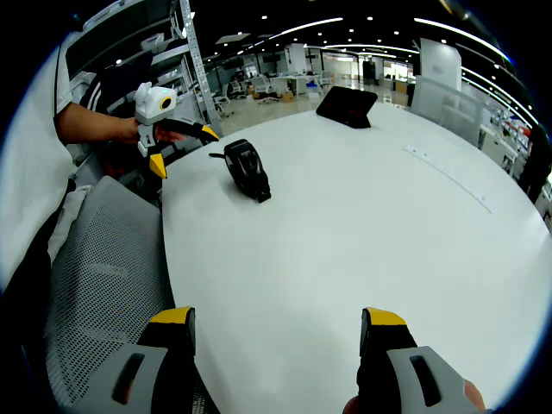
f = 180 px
how far between pixel (237, 205) and pixel (334, 359)
I need it in inches. Answer in JSON.

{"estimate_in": 10.3}

how far between pixel (132, 297) and pixel (396, 254)
I need it in inches. Answer in JSON.

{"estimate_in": 13.8}

how far between pixel (215, 357) and pixel (322, 242)
I need it in inches. Answer in JSON.

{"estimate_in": 7.4}

Estimate the distance between the camera and pixel (215, 357). I need it in inches. Answer in JSON.

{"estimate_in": 5.6}

Depth of pixel (322, 242) from the viewer (inches)? Answer in JSON.

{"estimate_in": 9.0}

